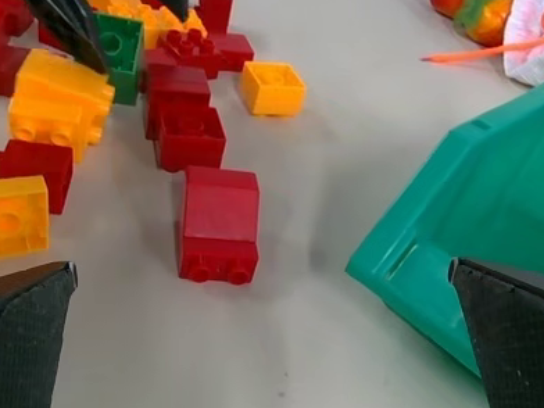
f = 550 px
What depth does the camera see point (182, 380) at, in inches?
Roughly 7.3 inches.
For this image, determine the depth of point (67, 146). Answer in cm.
Roughly 24.0 centimetres.
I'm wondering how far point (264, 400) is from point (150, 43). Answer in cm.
Roughly 24.0 centimetres.
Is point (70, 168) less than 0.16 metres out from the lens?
No.
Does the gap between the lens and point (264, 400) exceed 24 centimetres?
No.
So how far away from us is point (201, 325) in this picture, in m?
Roughly 0.206 metres.
